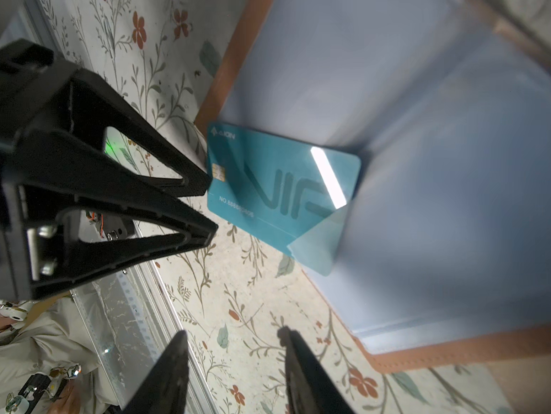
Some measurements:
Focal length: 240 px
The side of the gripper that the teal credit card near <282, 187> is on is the right.
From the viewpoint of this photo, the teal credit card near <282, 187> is 12.1 cm away.
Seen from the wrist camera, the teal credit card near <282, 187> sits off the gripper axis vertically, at 4.3 cm up.
